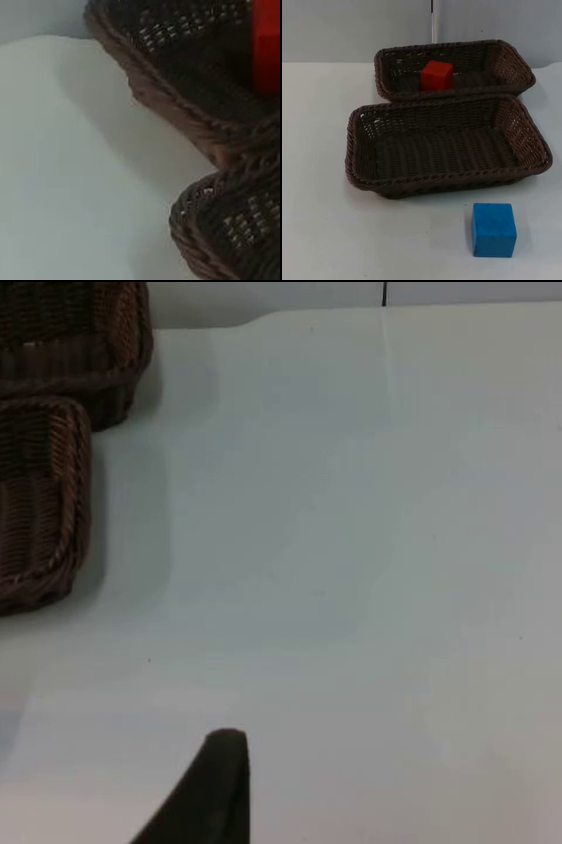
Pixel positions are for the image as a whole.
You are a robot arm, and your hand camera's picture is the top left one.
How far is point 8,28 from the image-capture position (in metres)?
0.719

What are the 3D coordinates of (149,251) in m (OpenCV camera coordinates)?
(0.006, 0.070, 0.561)

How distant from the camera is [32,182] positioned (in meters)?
0.613

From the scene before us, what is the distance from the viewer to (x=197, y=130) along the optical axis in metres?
0.537

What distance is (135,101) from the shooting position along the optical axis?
667mm

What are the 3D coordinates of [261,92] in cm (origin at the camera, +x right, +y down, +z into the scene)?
(8.5, -3.3, 63.1)

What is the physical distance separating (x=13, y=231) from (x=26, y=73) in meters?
0.162

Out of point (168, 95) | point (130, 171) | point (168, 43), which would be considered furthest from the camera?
point (168, 43)

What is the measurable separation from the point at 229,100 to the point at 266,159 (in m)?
0.115

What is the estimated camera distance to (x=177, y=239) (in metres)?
0.486

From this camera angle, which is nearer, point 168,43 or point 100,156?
point 100,156

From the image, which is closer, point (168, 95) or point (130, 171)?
point (168, 95)

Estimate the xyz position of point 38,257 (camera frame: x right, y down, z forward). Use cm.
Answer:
(-6.5, 7.4, 56.5)

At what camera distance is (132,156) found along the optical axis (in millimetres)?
625

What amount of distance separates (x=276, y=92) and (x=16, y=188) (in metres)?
0.191

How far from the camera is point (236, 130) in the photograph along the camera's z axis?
1.733ft

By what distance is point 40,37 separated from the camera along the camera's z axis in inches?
28.85

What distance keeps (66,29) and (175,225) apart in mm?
294

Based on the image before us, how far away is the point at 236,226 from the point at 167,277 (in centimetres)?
5.6

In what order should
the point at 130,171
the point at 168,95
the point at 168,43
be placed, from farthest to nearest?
the point at 168,43 → the point at 130,171 → the point at 168,95

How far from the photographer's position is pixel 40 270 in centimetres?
55.7
